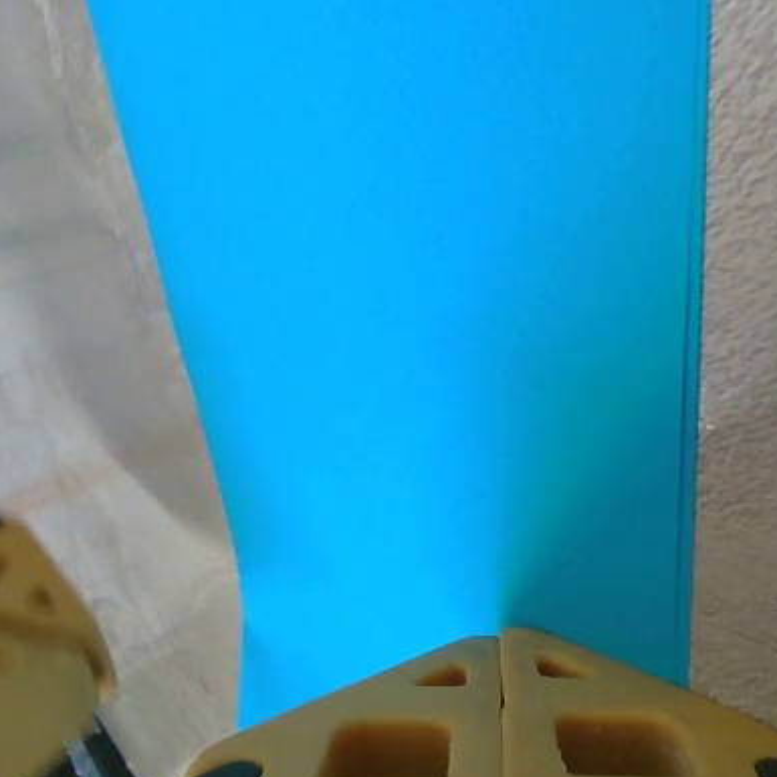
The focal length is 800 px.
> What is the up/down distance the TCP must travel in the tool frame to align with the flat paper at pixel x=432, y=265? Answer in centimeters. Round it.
5 centimetres up
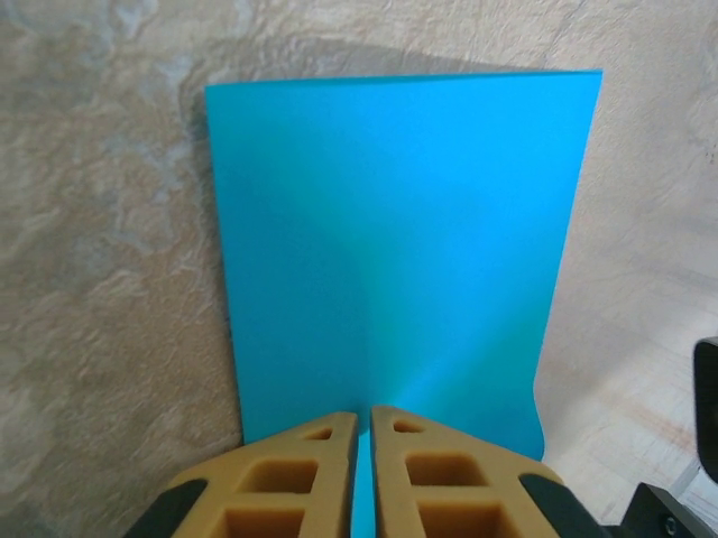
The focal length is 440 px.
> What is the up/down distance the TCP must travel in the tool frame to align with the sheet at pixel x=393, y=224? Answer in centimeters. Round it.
4 centimetres up
